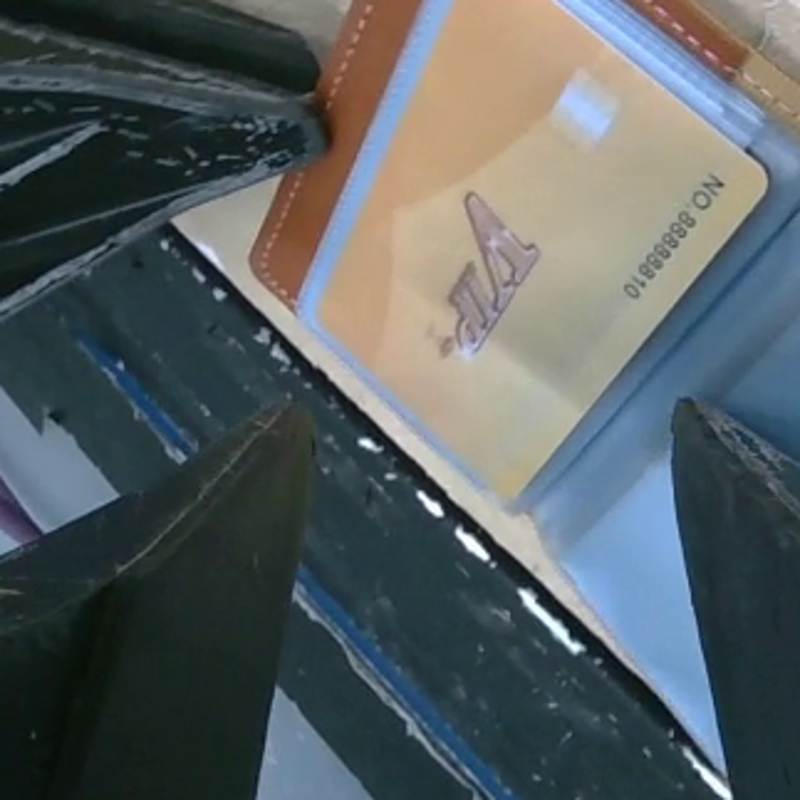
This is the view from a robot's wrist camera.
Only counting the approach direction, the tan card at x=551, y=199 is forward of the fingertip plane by 2.7 cm.
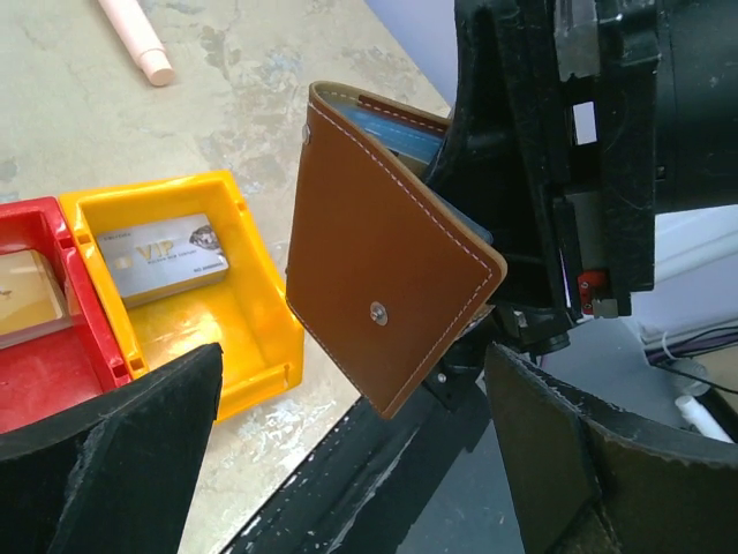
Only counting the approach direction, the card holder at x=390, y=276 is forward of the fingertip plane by 1.5 cm.
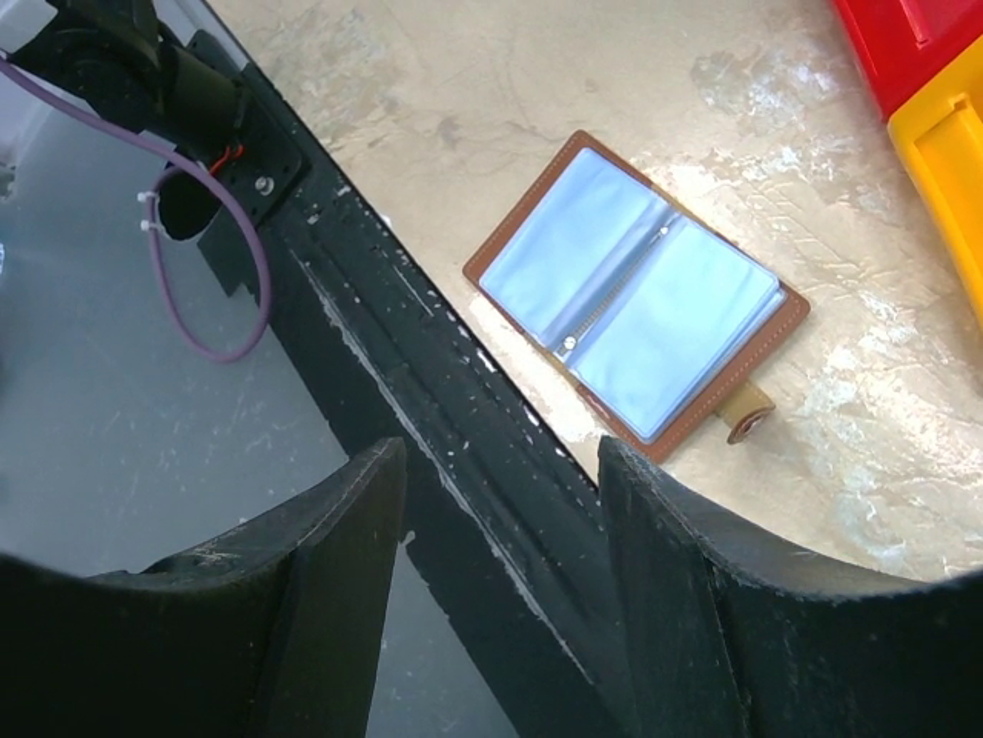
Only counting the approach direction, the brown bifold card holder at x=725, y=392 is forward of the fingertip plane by 8.9 cm.
